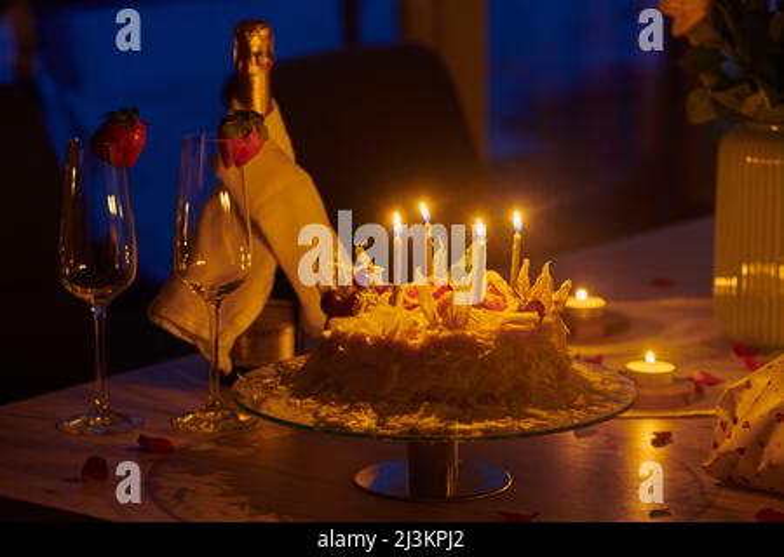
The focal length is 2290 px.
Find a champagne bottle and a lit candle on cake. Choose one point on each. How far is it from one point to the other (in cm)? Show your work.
Champagne bottle: at (253, 65), depth ≈ 204.5 cm
Lit candle on cake: at (479, 260), depth ≈ 180.8 cm
Difference in the image plane ≈ 26.2 cm
Depth difference = 204.5 - 180.8 = 23.7 cm
Straight-line distance = √(difference in the image plane² + depth difference²) = √(26.2² + 23.7²) = 35.3 cm
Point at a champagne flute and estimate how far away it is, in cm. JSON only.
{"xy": [211, 256], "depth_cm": 193.7}
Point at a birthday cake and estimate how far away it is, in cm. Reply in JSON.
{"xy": [443, 359], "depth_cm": 173.6}
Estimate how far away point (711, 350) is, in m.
2.226
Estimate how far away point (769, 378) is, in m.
1.854
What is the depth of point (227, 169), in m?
1.951
